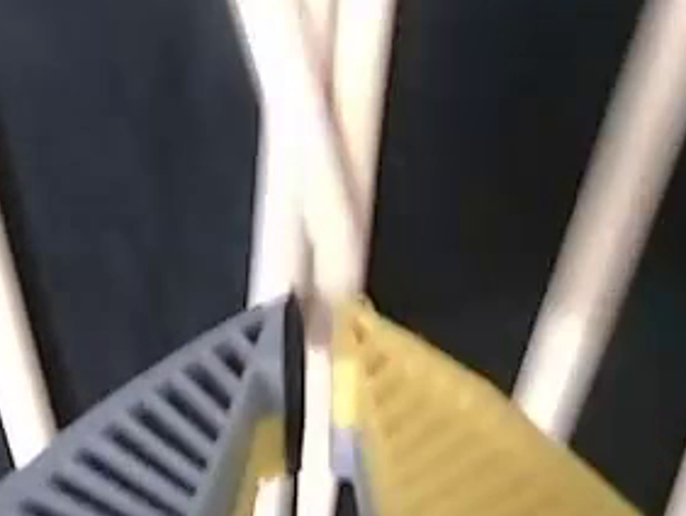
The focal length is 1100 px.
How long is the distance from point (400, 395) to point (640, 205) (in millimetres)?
33

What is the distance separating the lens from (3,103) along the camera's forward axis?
0.367 ft

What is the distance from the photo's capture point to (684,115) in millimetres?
112

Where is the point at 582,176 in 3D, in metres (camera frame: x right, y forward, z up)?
(0.025, 0.115, 0.009)

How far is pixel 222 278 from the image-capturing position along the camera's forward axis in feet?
0.401

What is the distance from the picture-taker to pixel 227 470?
0.105m

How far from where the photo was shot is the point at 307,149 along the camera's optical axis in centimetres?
11.4

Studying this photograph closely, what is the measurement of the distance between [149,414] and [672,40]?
0.206ft

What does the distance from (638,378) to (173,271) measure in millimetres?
54

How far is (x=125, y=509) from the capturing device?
9.7cm

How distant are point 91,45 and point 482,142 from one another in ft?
0.133

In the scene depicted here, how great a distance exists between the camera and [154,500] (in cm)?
9.9

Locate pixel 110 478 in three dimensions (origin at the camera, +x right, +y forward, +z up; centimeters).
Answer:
(-2.0, 10.0, -1.9)

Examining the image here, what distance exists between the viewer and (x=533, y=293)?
0.403 ft

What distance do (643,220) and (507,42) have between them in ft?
0.085

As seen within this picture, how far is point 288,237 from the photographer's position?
119mm

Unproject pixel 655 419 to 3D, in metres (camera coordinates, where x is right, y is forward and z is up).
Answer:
(0.037, 0.132, -0.019)

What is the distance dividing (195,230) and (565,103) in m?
0.041
